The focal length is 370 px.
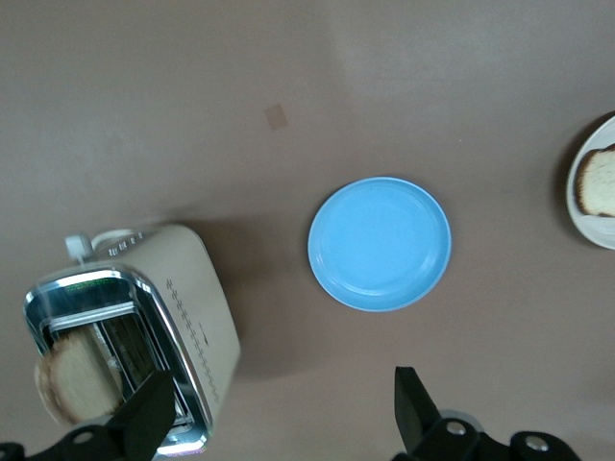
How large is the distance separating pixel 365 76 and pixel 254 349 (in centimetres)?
43.9

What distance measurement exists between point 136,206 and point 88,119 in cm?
13.0

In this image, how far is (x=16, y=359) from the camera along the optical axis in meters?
0.620

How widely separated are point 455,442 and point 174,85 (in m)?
0.512

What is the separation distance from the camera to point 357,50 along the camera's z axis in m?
0.471

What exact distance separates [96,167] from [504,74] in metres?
0.564

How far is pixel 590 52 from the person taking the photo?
0.466 metres

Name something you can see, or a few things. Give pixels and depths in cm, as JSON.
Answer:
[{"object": "toaster", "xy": [192, 317], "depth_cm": 43.8}]

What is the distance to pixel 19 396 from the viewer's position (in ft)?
2.112

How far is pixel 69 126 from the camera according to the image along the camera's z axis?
504 mm

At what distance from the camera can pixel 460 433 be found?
100 mm

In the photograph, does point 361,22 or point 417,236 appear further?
point 417,236

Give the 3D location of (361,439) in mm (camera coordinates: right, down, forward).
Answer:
(90, 360, 651)

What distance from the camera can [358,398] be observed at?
0.625 metres

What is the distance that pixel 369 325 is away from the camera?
0.584m

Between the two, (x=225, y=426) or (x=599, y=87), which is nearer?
(x=599, y=87)

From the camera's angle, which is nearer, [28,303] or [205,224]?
[28,303]

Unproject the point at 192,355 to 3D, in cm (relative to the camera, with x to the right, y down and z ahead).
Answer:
(-13.3, 13.6, 41.7)
